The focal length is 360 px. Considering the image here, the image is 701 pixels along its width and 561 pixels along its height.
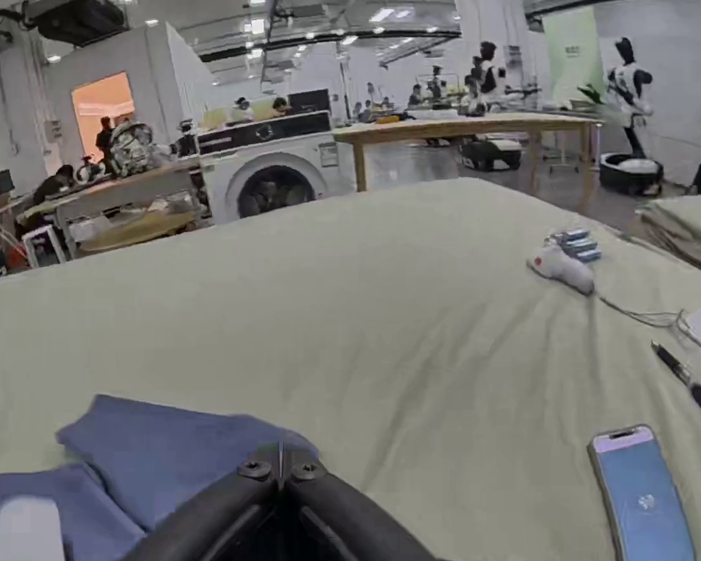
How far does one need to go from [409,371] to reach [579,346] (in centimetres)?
21.5

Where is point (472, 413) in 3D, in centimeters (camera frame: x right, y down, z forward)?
(12.1, 12.5, 32.8)

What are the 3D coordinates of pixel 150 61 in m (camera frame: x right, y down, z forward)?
(-3.203, -3.806, 4.785)

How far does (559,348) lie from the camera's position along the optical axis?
391mm

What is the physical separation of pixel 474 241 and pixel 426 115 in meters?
1.457

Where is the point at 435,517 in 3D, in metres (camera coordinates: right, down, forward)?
(0.073, 0.178, 0.239)

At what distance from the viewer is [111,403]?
35.4 cm

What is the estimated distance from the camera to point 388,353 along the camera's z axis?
426mm

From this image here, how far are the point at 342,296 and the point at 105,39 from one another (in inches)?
273.39

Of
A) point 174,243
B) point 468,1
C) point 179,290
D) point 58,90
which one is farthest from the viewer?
point 468,1

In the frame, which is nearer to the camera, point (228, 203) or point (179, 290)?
point (179, 290)

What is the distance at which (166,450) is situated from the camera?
0.297 metres

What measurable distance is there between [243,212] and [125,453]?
1.385 m

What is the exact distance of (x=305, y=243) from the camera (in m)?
0.786

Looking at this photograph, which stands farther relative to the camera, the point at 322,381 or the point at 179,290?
the point at 179,290

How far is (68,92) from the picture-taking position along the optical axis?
4.477 m

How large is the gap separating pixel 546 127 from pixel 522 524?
2067mm

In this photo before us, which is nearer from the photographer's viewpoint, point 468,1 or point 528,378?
point 528,378

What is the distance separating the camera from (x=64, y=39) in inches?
141.73

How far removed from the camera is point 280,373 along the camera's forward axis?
40.7 centimetres

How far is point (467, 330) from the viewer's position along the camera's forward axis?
0.446 m

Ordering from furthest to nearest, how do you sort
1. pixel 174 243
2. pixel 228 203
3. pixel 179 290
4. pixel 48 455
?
pixel 228 203 → pixel 174 243 → pixel 179 290 → pixel 48 455

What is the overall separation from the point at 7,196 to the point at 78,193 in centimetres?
417.1
